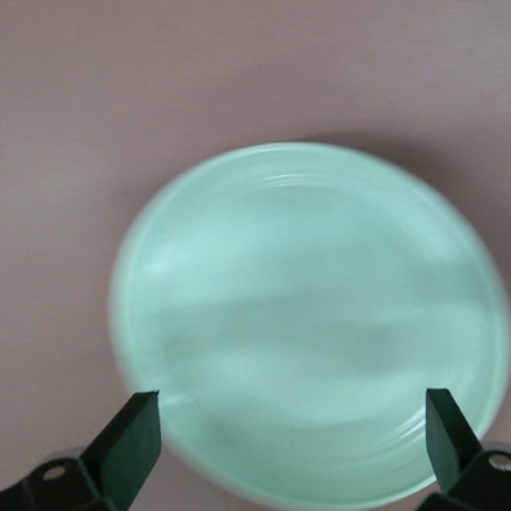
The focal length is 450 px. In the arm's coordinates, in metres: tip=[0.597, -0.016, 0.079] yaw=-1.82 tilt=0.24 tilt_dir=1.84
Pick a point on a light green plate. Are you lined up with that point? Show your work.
Light green plate: pixel (300, 286)
Going straight down, the gripper lands at: (330, 312)
Offset right in the image ≈ -0.017 m
Offset up in the image ≈ 0.013 m
Image right, in the arm's axes = (cos(yaw), sin(yaw)) = (cos(-1.82), sin(-1.82)) = (-0.247, -0.969)
Image up, in the arm's axes = (-sin(yaw), cos(yaw)) = (0.969, -0.247)
Move = offset right * image right + offset up * image up = -0.017 * (-0.247, -0.969) + 0.013 * (0.969, -0.247) = (0.017, 0.013) m
New position = tip + move = (0.597, -0.016) + (0.017, 0.013) = (0.614, -0.003) m
Distance to move = sqrt(0.017^2 + 0.013^2) = 0.021 m
Lined up (within 0.02 m)? 0.021 >= 0.02, so no
